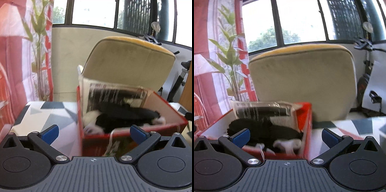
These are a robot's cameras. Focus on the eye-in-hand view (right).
The green plant at (232,62) is farther from the camera than the package at (264,109) by 333 mm.
The front-to-back separation from point (263,186) back to the exercise bike at (369,71) is 992 mm.
In the depth comparison of point (289,80) and point (259,173), the closer one is point (259,173).
The vector from the package at (264,109) to the exercise bike at (369,71) has a length of 1274 mm.
Point (213,62) has a depth from the camera of 530 mm.
From where the picture was taken, point (343,94) is about 404 mm away.
Comparing point (227,107) with point (315,125), the nearer to the camera is point (315,125).
